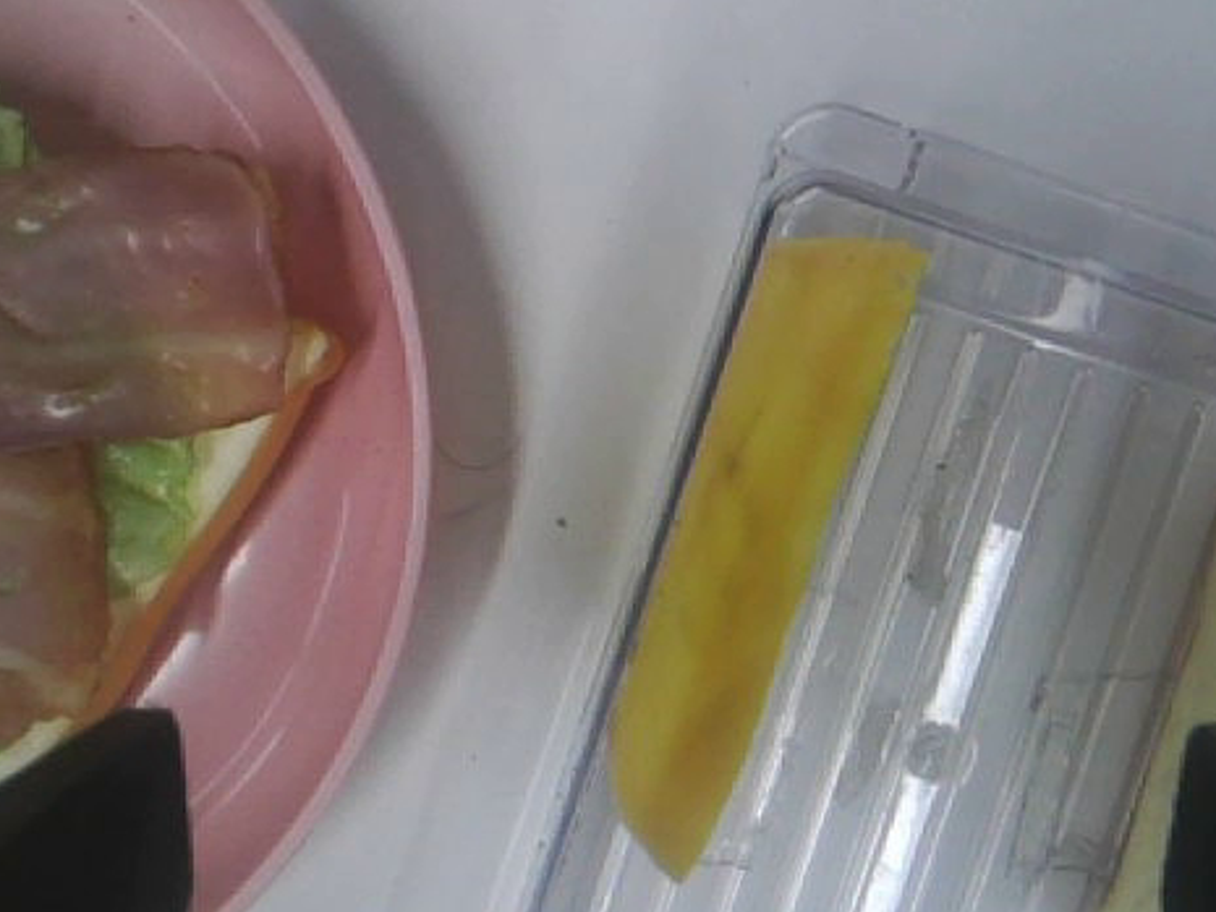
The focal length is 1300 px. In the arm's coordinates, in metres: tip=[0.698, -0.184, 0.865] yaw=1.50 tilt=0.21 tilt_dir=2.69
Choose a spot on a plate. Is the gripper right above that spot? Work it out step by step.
Plate: at (95, 3)
Spot straight below the gripper: (653, 646)
Error right in the picture ≈ -0.087 m
Error up in the picture ≈ 0.090 m
Picture right, in the arm's axes = (cos(yaw), sin(yaw)) = (cos(1.50), sin(1.50)) = (0.071, 0.997)
Picture up, in the arm's axes = (-sin(yaw), cos(yaw)) = (-0.997, 0.071)
Move = error right × picture right + error up × picture up = -0.087 × (0.071, 0.997) + 0.090 × (-0.997, 0.071) = (-0.096, -0.080) m
Goal = tip + move = (0.698, -0.184) + (-0.096, -0.080) = (0.602, -0.264) m
Length of the move = √((-0.096)² + (-0.080)²) = 0.125 m
Lined up (within 0.02 m)? 0.125 ≥ 0.02, so no
